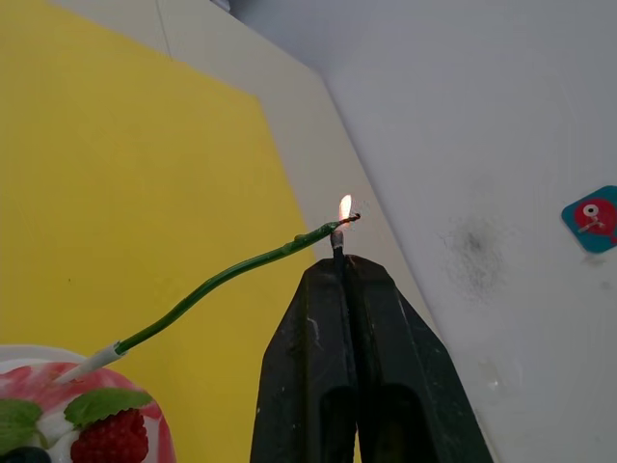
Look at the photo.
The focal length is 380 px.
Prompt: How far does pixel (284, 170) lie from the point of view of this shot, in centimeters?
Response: approx. 46.1 centimeters

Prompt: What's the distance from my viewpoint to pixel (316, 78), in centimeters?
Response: approx. 77.2 centimeters

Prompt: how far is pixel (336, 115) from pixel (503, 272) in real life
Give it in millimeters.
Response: approx. 422 millimeters

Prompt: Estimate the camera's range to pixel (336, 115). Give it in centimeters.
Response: approx. 75.1 centimeters

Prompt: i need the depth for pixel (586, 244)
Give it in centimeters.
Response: approx. 49.8 centimeters

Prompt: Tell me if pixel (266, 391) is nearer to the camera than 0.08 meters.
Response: yes

